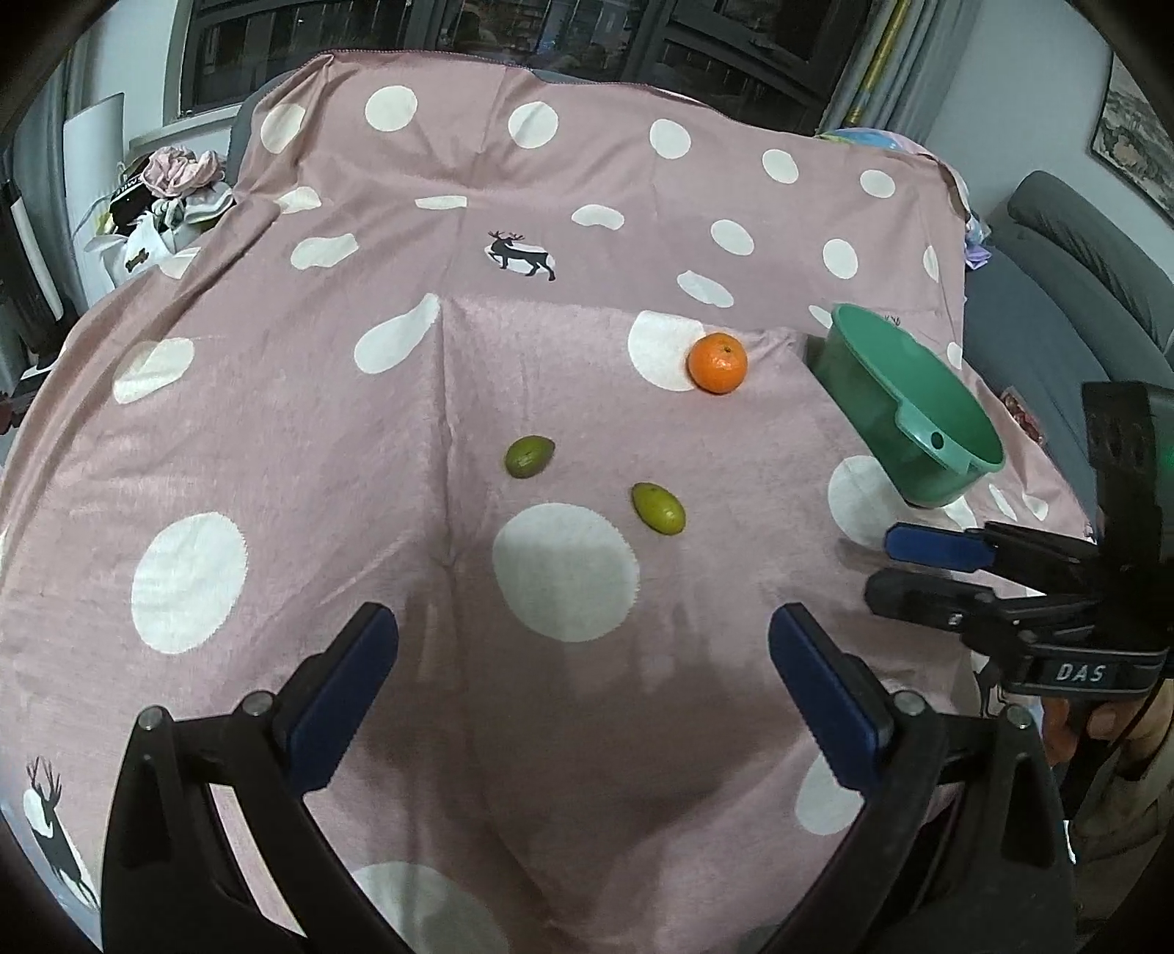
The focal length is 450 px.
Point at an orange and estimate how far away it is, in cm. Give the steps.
Pixel: (719, 356)
Opposite edges: (697, 342), (739, 384)
Apparent size = sqrt((739 - 697)**2 + (384 - 342)**2) = 59 px
Real size ~ 4.2 cm
Distance = focal length * real size / apparent size = 450 * 4.2 / 59 = 32.0 cm
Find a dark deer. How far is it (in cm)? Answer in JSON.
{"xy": [503, 249], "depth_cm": 39.0}
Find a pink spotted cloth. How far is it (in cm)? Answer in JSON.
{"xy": [271, 439], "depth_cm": 19.5}
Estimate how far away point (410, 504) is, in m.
0.164
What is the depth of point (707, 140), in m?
0.527
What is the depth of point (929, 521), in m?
0.290
